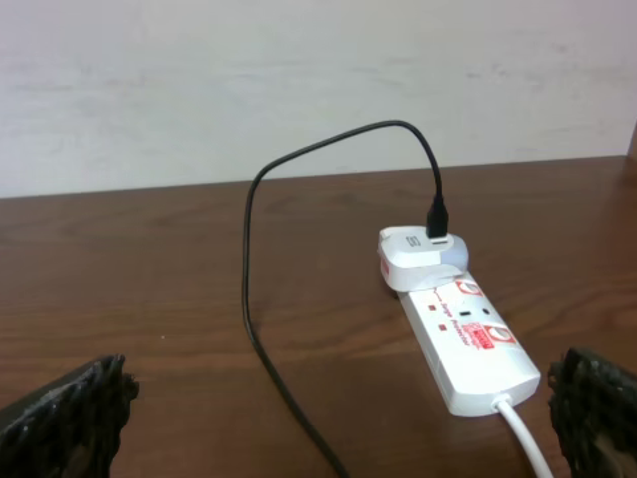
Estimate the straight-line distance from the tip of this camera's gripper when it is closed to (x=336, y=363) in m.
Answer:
0.230

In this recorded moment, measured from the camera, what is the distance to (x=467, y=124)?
610 millimetres

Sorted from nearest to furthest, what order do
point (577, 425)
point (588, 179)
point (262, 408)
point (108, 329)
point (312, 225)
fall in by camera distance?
point (577, 425), point (262, 408), point (108, 329), point (312, 225), point (588, 179)

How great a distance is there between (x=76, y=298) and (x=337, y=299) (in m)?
0.242

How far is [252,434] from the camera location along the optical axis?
271 mm

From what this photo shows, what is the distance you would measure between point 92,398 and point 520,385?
0.260m

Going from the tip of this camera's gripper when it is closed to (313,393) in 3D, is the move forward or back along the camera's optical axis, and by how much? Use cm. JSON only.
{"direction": "forward", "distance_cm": 20.0}

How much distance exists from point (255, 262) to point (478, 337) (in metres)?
0.229

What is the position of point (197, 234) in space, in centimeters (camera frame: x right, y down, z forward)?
(-13.7, -0.5, 49.2)

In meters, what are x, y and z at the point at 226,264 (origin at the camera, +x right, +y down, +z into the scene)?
(-0.092, 0.026, 0.435)

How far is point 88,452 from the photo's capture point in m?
0.084

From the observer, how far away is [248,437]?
0.885ft

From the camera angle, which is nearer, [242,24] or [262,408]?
[262,408]

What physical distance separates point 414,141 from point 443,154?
0.052m

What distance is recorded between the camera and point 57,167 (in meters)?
0.576

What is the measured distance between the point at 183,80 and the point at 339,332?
0.383 meters

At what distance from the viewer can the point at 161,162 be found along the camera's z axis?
58.9cm

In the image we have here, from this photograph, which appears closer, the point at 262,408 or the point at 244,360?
the point at 262,408

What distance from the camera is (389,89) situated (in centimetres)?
57.5

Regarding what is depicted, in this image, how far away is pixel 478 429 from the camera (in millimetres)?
263

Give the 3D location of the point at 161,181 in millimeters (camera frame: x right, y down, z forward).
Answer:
(-217, -80, 602)

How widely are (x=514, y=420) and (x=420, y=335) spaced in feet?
0.286

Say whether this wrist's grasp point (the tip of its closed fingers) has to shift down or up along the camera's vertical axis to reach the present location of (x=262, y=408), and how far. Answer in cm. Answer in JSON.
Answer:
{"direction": "down", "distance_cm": 7.8}

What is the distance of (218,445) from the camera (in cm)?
26.7

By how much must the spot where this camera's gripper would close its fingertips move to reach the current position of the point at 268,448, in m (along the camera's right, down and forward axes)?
(-0.033, 0.093, 0.167)

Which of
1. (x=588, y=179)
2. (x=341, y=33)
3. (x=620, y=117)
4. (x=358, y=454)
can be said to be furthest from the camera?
(x=620, y=117)

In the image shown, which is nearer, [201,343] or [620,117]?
[201,343]
